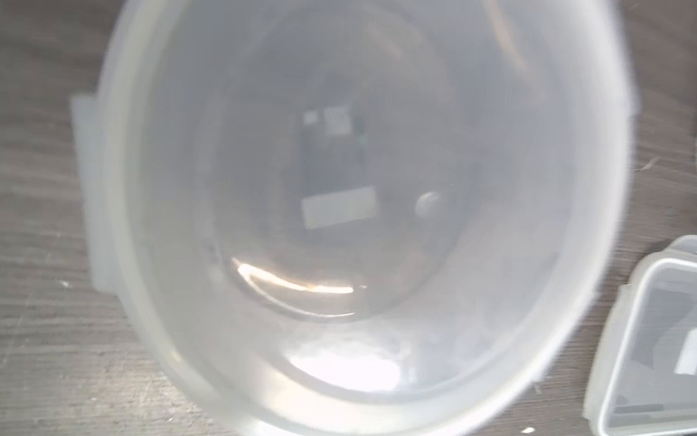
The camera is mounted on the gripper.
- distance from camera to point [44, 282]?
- Approx. 0.165 m
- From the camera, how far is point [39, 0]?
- Approx. 0.154 m
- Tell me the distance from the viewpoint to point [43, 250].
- Approx. 0.163 m
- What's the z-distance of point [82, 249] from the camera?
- Approx. 0.167 m
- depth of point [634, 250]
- Approx. 0.258 m
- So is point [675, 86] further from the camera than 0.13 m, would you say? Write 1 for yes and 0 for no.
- 1
